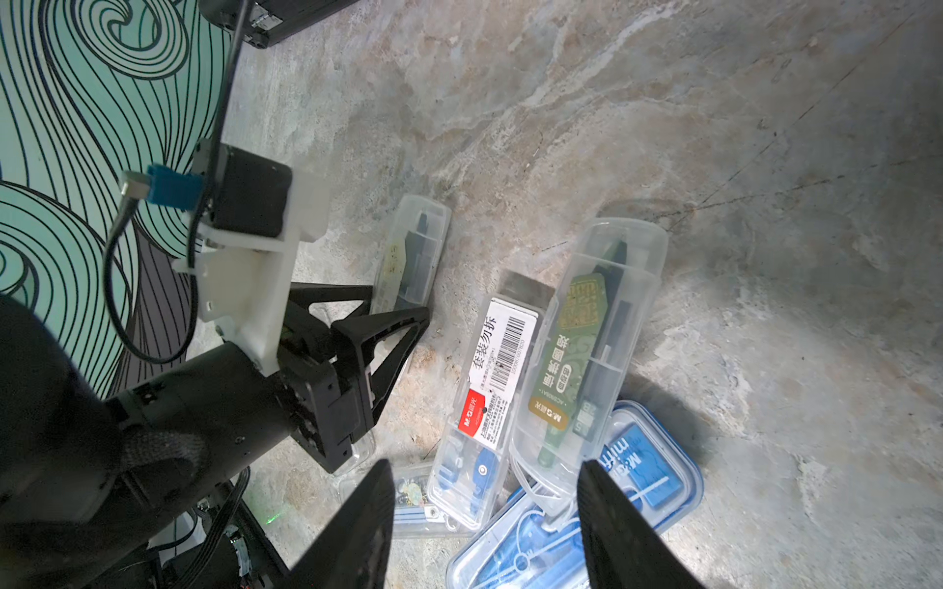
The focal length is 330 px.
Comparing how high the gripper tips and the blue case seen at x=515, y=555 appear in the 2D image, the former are higher.
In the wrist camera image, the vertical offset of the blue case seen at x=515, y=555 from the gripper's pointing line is 11.6 centimetres down.
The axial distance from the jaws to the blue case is 4.0 centimetres.
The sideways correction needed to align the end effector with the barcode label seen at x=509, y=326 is 1.7 centimetres right.
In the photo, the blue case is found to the right of the gripper.
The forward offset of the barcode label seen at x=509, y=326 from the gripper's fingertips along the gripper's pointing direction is 10.3 centimetres.
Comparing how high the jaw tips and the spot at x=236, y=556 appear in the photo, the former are higher.
